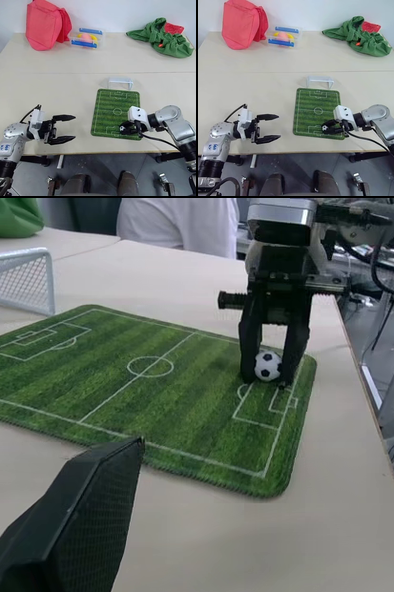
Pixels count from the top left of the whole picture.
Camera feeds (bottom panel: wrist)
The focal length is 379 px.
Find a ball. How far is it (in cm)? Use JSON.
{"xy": [268, 367], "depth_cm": 30.8}
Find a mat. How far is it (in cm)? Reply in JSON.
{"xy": [83, 380], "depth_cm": 26.5}
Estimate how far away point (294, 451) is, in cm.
23.9
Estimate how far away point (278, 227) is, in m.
0.260
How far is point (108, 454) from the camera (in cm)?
8.1
